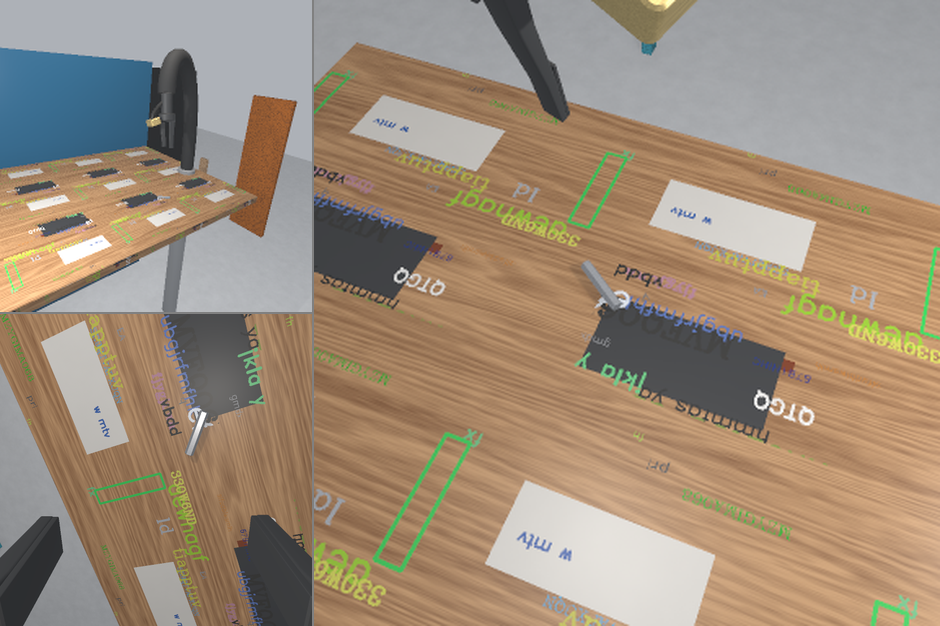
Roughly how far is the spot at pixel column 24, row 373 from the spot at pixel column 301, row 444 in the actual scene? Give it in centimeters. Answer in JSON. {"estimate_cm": 32.0}
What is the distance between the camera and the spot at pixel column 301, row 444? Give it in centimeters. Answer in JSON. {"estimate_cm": 27.2}
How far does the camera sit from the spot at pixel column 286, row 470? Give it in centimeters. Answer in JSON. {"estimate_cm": 28.4}
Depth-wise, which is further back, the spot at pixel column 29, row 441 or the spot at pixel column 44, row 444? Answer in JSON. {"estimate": "spot at pixel column 29, row 441"}
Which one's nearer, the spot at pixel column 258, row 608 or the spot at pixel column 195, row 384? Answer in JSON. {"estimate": "spot at pixel column 195, row 384"}
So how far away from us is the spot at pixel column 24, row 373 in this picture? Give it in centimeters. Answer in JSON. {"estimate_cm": 31.6}
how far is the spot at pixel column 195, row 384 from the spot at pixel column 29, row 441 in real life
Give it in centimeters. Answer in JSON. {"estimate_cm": 137.7}
